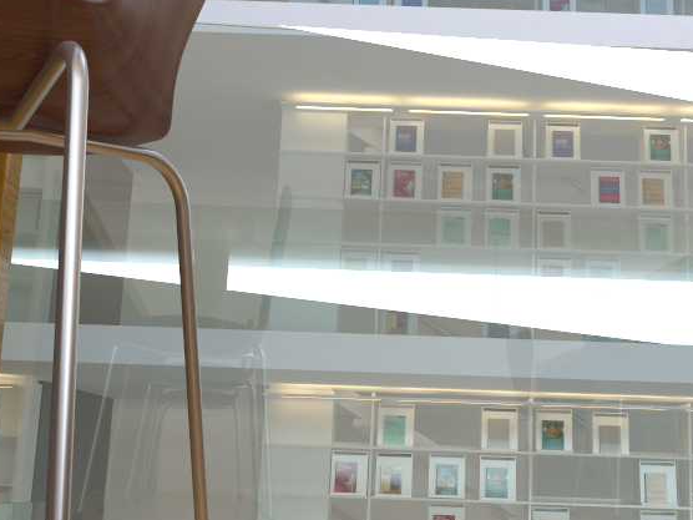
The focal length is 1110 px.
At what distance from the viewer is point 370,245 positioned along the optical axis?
1.62 metres

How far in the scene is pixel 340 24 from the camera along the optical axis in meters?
6.86

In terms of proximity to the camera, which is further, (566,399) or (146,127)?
(566,399)

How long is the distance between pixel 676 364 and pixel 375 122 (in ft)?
1.87

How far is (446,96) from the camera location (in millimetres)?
1664

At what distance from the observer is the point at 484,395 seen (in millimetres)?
1580

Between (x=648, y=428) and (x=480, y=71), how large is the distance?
23.1 inches

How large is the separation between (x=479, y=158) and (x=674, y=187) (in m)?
0.30

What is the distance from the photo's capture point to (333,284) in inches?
63.2

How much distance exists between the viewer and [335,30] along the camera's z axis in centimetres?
168

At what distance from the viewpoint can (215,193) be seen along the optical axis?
1.63 meters

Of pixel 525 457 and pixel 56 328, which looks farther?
pixel 525 457

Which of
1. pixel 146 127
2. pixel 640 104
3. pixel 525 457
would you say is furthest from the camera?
pixel 640 104

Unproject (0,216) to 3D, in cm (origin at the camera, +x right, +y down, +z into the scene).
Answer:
(-46, -6, 150)

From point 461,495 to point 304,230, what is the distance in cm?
44

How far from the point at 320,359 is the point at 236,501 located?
0.23 meters

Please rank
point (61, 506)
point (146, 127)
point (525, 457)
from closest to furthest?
point (61, 506), point (146, 127), point (525, 457)

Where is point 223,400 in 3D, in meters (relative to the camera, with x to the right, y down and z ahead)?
(-0.17, 0.20, 1.57)

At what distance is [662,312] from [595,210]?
0.59 feet

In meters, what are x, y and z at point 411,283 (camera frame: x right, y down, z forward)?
(0.10, 0.03, 1.61)

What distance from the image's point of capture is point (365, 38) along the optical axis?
5.51ft

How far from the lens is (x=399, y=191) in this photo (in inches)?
64.4
